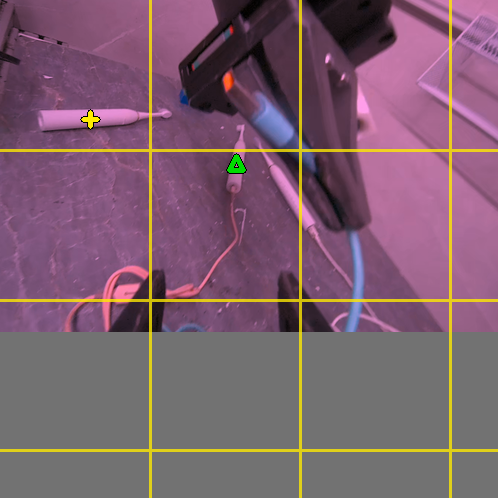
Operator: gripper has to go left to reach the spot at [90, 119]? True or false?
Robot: True
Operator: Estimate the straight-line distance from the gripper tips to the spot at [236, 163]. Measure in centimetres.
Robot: 36.1 cm
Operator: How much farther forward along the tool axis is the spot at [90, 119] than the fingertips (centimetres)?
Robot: 26.3 cm
